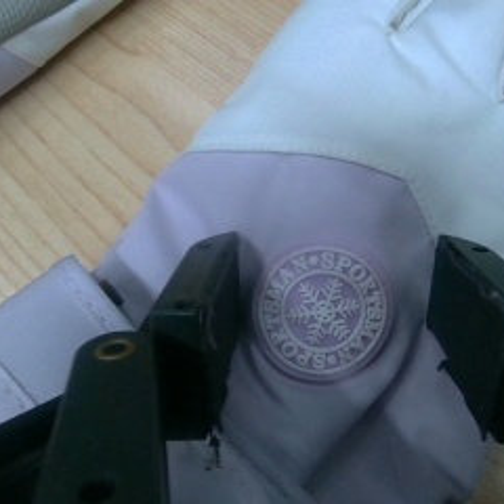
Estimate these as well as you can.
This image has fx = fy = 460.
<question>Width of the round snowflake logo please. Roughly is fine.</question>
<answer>1 in</answer>
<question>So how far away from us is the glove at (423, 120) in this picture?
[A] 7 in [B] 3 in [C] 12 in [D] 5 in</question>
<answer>[D] 5 in</answer>
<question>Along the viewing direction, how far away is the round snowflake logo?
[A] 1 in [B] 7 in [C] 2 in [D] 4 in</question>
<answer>[D] 4 in</answer>
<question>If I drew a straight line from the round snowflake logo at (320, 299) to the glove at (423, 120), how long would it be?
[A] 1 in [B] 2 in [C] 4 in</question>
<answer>[B] 2 in</answer>
